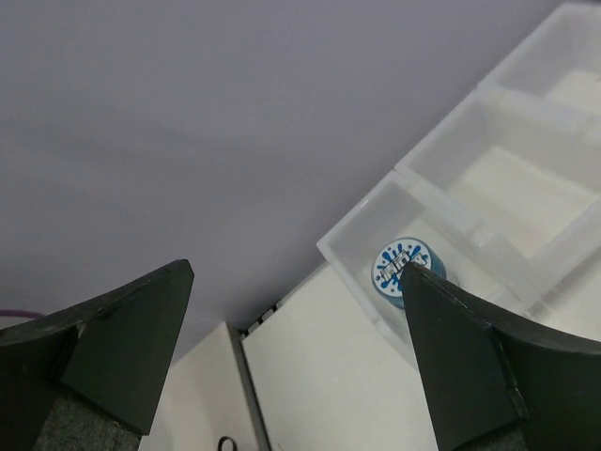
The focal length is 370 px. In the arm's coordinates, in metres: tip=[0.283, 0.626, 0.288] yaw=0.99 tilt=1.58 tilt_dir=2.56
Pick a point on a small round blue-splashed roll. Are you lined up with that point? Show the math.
Small round blue-splashed roll: pixel (408, 249)
Where the gripper would land if lowered straight down: (484, 407)
Error right in the image ≈ -0.012 m
Error up in the image ≈ 0.125 m
Image right, in the arm's axes = (cos(yaw), sin(yaw)) = (cos(0.99), sin(0.99)) = (0.549, 0.836)
Image up, in the arm's axes = (-sin(yaw), cos(yaw)) = (-0.836, 0.549)
Move = error right × image right + error up × image up = -0.012 × (0.549, 0.836) + 0.125 × (-0.836, 0.549) = (-0.111, 0.059) m
New position = tip + move = (0.283, 0.626) + (-0.111, 0.059) = (0.172, 0.685) m
Distance to move = √((-0.111)² + 0.059²) = 0.126 m
Lined up (within 0.02 m)? 0.126 ≥ 0.02, so no
